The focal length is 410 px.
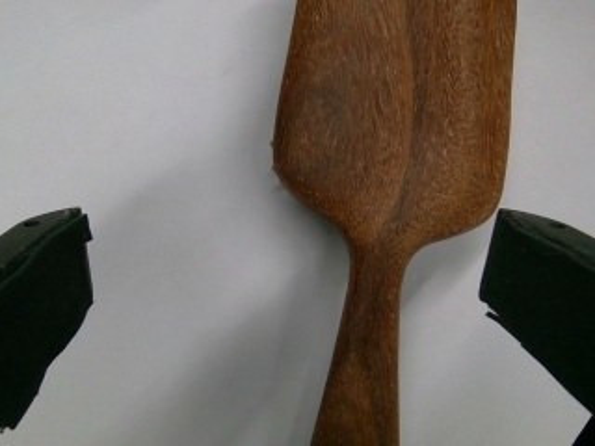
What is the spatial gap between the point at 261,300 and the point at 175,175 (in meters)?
0.06

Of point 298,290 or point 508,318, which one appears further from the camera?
point 298,290

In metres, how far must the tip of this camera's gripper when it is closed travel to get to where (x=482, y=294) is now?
0.05

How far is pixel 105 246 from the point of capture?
0.488 feet

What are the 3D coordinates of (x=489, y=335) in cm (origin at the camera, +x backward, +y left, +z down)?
(-16.2, -7.4, 4.3)

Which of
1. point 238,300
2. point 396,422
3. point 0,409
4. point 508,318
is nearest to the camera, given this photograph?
point 0,409

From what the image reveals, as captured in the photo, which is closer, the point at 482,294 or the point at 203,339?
the point at 482,294

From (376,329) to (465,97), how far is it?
0.08 metres

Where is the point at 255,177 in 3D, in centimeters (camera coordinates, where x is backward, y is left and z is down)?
(-16.8, 1.8, -1.9)

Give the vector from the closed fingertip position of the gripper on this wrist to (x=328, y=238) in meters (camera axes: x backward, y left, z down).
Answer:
(-0.052, -0.012, 0.004)

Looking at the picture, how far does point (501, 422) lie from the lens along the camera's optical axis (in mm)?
153

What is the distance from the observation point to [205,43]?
186 millimetres

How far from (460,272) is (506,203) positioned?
0.04 metres

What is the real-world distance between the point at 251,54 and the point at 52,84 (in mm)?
90

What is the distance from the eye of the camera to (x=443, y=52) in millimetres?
143

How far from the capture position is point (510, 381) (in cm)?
15.8

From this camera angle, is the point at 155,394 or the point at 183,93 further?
the point at 183,93

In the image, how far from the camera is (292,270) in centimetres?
15.8

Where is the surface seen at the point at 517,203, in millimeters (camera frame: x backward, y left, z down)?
(-183, -95, -8)

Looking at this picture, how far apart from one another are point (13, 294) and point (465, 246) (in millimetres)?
160

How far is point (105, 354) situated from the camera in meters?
0.14

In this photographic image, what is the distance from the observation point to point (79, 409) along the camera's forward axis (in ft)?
0.43

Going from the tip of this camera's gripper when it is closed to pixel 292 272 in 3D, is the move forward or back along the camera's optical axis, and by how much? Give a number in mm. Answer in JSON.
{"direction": "forward", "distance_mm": 46}

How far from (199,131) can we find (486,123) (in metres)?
0.11

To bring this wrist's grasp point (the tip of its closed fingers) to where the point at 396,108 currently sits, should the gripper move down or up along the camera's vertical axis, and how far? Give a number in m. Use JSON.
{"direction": "up", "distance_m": 0.040}

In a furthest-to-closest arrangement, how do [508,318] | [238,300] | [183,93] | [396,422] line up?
[183,93], [238,300], [396,422], [508,318]

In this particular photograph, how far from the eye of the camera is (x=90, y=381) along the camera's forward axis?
5.25 inches
